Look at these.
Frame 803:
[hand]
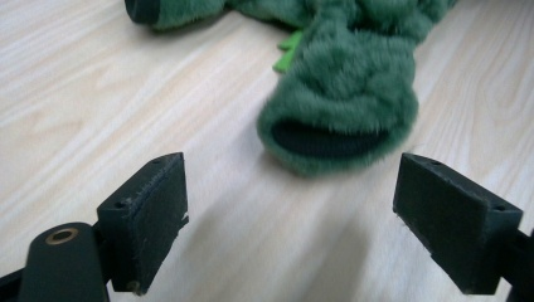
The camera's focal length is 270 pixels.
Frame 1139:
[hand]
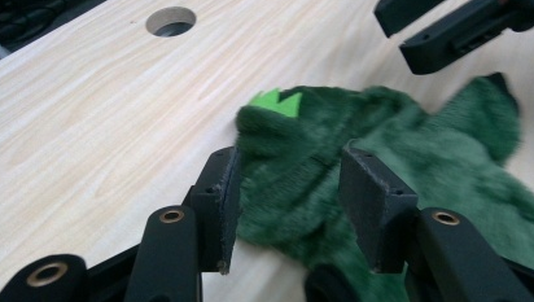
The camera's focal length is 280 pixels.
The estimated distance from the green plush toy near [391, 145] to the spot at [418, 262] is 9cm.
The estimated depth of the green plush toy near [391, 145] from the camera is 15cm.
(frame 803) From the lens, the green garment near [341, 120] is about 11cm away.
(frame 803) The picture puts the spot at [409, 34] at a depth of 13cm.
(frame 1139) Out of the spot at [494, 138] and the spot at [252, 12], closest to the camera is the spot at [494, 138].
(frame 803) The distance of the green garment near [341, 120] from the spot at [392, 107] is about 2cm.
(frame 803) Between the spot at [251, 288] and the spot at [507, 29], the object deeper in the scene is the spot at [507, 29].
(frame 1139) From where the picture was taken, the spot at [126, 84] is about 23cm away.
